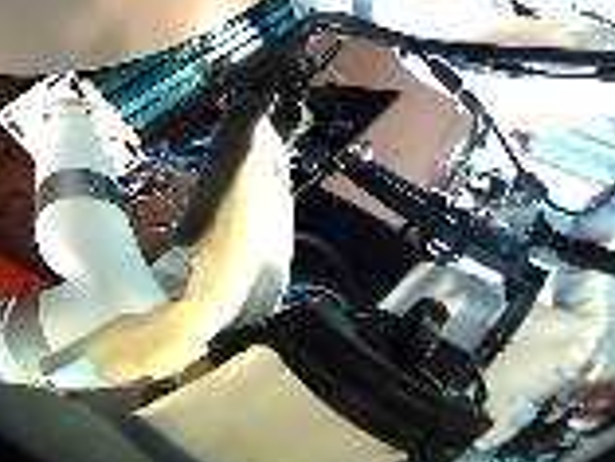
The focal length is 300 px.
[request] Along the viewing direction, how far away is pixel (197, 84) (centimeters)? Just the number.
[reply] 39.7
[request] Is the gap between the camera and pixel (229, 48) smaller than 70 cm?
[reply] yes
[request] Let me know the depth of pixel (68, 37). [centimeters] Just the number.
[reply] 20.4
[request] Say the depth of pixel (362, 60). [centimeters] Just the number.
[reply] 157.5
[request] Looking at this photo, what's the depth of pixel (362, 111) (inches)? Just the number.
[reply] 17.4
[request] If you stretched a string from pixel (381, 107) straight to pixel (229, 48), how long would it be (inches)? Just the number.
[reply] 9.8
